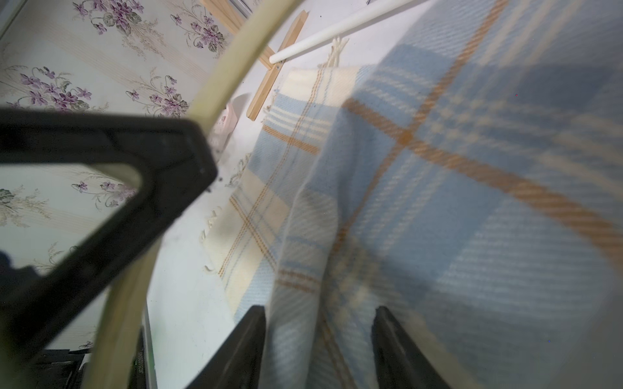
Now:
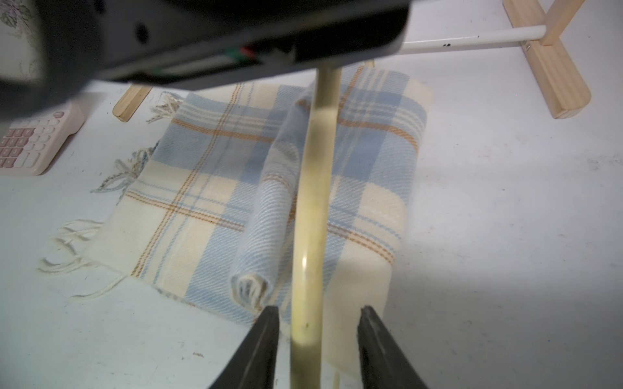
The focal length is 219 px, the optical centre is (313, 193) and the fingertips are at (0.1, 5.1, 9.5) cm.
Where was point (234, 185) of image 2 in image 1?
[285, 213]
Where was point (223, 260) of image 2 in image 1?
[258, 300]
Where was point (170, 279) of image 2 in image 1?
[231, 292]
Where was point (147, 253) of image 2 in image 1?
[227, 259]
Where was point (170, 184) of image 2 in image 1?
[251, 196]
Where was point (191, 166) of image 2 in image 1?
[266, 179]
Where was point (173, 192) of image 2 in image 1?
[250, 205]
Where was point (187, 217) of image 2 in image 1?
[251, 236]
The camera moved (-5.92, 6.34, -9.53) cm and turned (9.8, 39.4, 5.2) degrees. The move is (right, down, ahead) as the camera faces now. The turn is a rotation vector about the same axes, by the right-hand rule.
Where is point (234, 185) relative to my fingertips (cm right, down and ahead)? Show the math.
In image 1: (285, 213)
Lens distortion: small
With the camera's turn undone = (285, 213) rotated by (-9.8, -39.4, -5.2) degrees = (80, 285)
Parallax in x = 80 − 234 = -154 px
Pixels from centre = 80 − 313 = -233 px
Depth = (focal length × move right − pixels from centre × move ahead) ÷ parallax = (219 × (-5.92) − (-233) × (-9.53)) ÷ (-154) = (-1296.48 − 2220.49) ÷ (-154) = -3516.97 ÷ (-154) = 22.8 cm
Right of the camera = (x − centre x) × depth ÷ focal length = (234 − 313) × 22.8 ÷ 219 = -8.2 cm
Down from the camera = (y − centre y) × depth ÷ focal length = (185 − 193) × 22.8 ÷ 219 = -0.8 cm
From the fingertips = (right, down, depth) − fingertips = (-8.2, -0.8, 22.8) − (0.1, 5.1, 9.5) = (-8.3, -5.9, 13.3) cm
If I closed now, would that point be between the fingertips? no
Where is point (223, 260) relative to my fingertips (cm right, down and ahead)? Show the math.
In image 1: (258, 300)
Lens distortion: small
With the camera's turn undone = (258, 300) rotated by (-9.8, -39.4, -5.2) degrees = (8, 468)
Parallax in x = 8 − 223 = -215 px
Pixels from centre = 8 − 313 = -305 px
Depth = (focal length × move right − pixels from centre × move ahead) ÷ parallax = (219 × (-5.92) − (-305) × (-9.53)) ÷ (-215) = (-1296.48 − 2906.65) ÷ (-215) = -4203.13 ÷ (-215) = 19.5 cm
Right of the camera ≈ -8.1 cm
Down from the camera ≈ 5.6 cm
From the fingertips = (right, down, depth) − fingertips = (-8.1, 5.6, 19.5) − (0.1, 5.1, 9.5) = (-8.2, 0.5, 10.0) cm
If I closed now, would that point be between the fingertips? no
